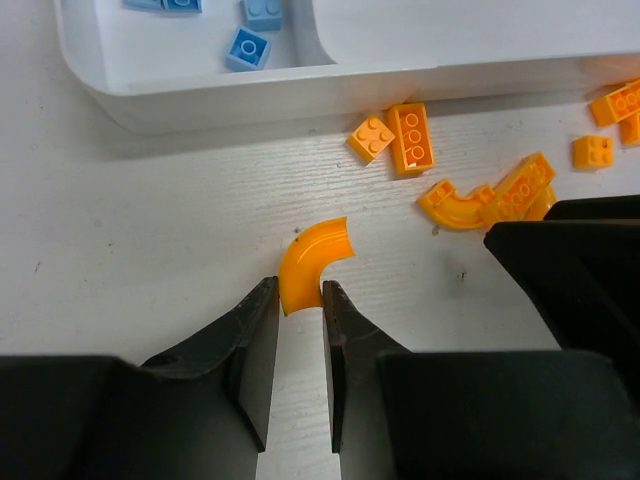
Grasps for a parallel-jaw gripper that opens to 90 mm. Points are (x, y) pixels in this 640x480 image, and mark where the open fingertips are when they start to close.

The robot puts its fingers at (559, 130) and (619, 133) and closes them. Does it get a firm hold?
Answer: No

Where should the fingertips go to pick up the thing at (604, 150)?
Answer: [[560, 152], [620, 155]]

